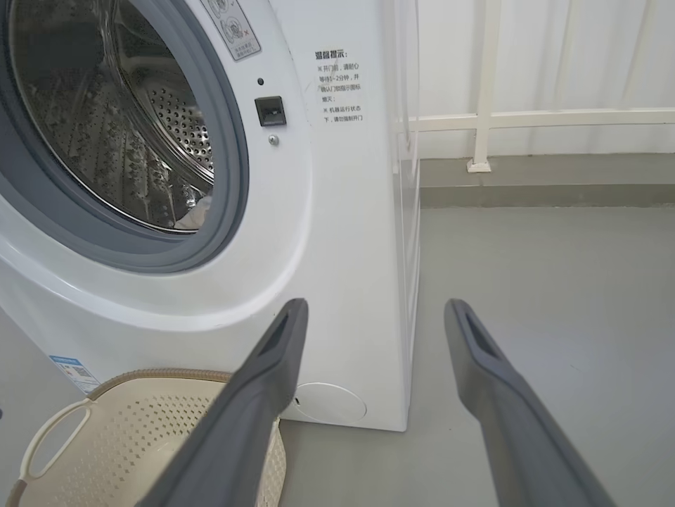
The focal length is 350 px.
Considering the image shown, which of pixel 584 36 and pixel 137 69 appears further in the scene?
pixel 584 36

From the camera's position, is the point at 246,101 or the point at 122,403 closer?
the point at 246,101

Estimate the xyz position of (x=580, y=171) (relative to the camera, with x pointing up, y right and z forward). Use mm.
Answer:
(234, 694, 911)

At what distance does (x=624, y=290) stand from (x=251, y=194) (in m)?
0.717

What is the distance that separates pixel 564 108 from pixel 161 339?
1.067 meters

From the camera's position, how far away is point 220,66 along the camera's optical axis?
26.0cm

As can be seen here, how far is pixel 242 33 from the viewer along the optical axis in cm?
24.1

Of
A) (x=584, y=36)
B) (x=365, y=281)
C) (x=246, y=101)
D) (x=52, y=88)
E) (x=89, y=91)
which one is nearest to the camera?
(x=246, y=101)

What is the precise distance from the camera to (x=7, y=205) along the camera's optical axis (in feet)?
1.333

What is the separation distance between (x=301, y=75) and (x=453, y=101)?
0.821 meters

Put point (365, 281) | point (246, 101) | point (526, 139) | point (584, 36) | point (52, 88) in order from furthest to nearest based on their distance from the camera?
point (526, 139), point (584, 36), point (52, 88), point (365, 281), point (246, 101)

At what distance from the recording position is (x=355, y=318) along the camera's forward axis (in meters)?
0.354

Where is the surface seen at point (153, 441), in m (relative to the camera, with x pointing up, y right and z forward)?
(-0.284, -0.277, 0.531)

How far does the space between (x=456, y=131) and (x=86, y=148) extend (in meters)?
0.897

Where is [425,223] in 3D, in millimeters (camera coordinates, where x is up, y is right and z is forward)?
(82, 246, 928)

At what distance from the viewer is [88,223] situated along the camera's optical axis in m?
0.436

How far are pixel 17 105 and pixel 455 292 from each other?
28.44 inches

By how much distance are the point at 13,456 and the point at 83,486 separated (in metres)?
0.246

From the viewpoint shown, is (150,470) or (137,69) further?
(137,69)

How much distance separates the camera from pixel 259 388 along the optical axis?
70mm

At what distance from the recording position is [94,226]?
1.436 ft

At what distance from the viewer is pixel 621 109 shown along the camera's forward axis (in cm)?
81.8

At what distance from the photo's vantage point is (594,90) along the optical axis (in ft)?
2.721
